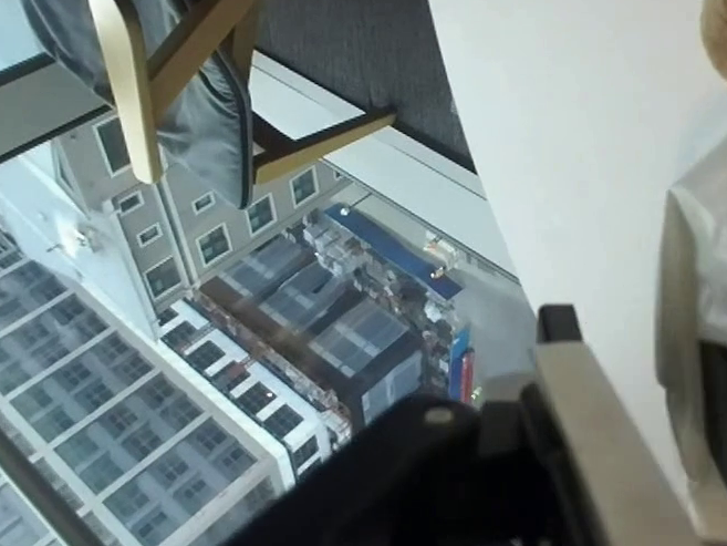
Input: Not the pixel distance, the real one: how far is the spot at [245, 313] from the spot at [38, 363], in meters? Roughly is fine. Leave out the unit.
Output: 1.1
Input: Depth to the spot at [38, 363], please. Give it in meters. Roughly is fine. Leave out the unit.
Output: 3.8
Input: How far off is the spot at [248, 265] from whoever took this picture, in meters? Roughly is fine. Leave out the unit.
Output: 3.1
